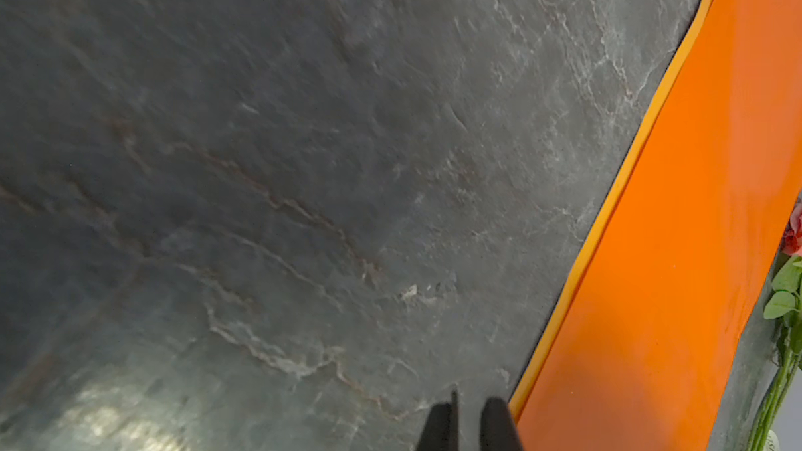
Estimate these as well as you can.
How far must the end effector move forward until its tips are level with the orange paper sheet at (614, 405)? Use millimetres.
about 112 mm
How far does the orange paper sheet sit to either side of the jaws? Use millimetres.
right: 92 mm
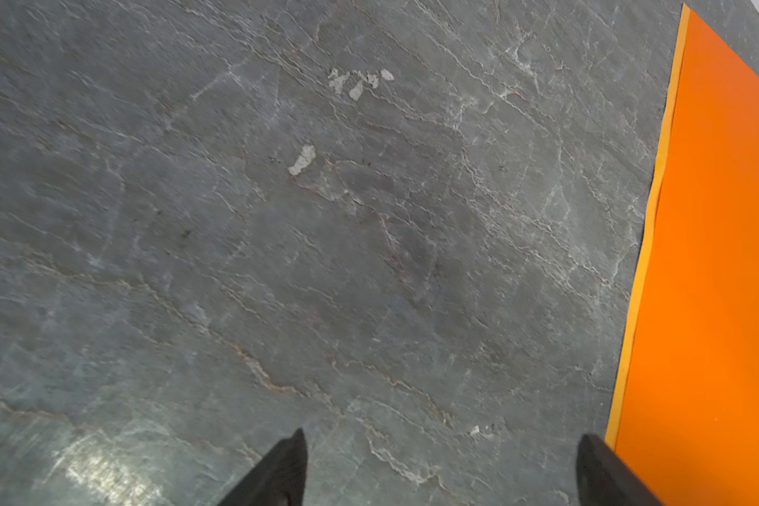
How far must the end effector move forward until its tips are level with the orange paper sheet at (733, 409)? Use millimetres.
about 138 mm
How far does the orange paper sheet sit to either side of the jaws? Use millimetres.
right: 236 mm
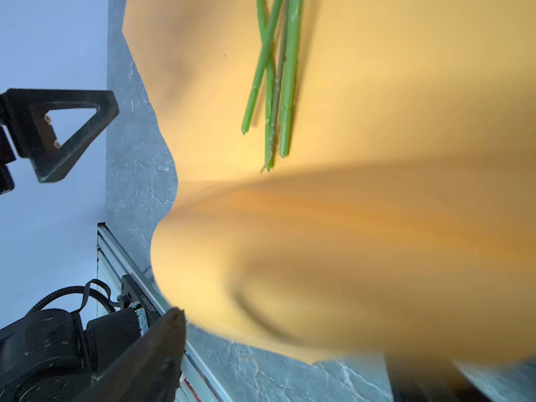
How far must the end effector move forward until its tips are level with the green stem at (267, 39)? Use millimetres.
about 130 mm
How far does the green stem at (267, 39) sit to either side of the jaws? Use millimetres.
left: 7 mm
